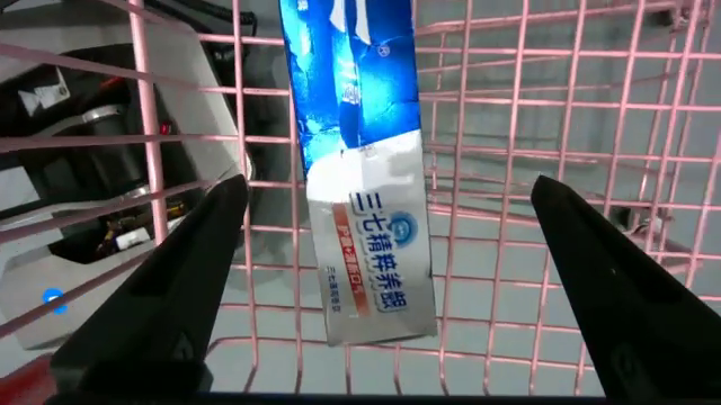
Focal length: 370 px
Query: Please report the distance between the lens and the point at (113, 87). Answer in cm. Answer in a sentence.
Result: The range from the camera to the point at (113, 87) is 58.2 centimetres.
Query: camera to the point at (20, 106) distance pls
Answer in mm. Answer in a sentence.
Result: From where the picture was taken, the point at (20, 106) is about 626 millimetres away.
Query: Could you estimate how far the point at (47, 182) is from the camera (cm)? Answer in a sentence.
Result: The point at (47, 182) is at a depth of 59.3 centimetres.
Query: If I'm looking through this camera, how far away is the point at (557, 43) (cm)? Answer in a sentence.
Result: In this image, the depth of the point at (557, 43) is roughly 66.5 centimetres.
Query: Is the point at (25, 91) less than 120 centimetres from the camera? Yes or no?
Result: Yes
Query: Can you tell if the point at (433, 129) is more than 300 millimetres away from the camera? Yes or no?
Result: Yes
